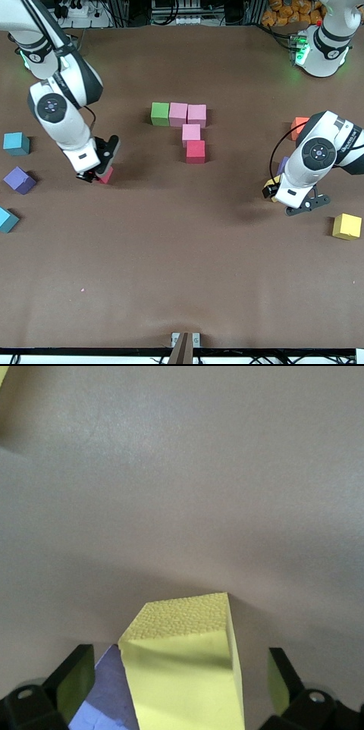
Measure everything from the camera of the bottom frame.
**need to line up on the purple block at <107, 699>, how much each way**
1.8 in left, then 1.1 in down.

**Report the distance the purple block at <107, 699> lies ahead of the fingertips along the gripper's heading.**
0.4 in.

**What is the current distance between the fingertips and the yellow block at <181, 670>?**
0.4 in.

